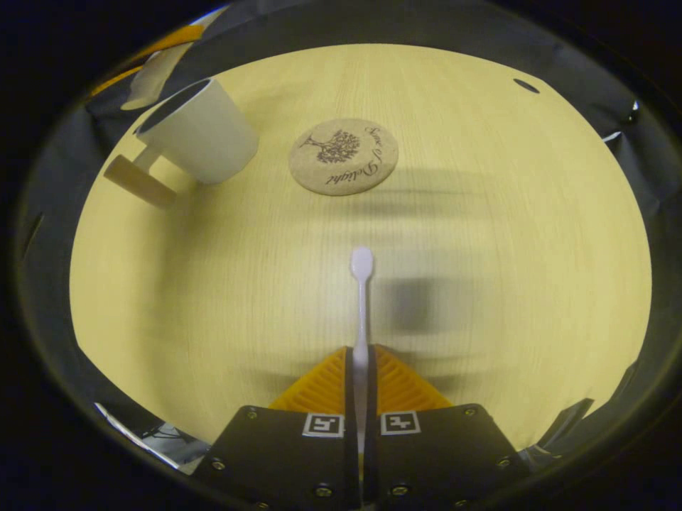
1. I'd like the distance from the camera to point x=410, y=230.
16.5 centimeters
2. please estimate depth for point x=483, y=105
18.5 centimeters
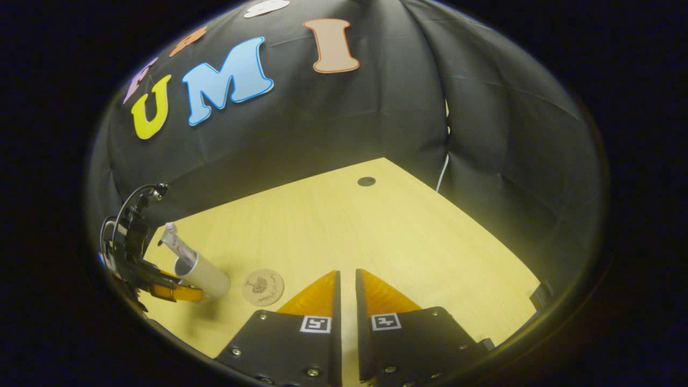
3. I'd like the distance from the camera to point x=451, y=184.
63.8 centimeters
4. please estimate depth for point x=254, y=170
56.9 centimeters
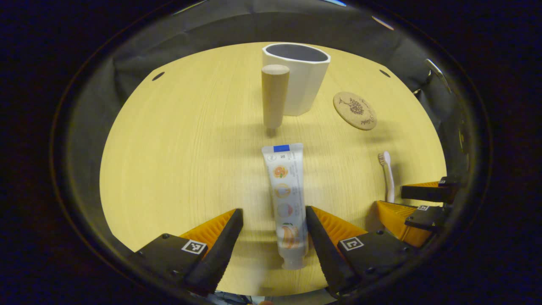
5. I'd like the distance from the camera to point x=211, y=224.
10.6 centimeters
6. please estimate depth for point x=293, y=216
13.3 centimeters
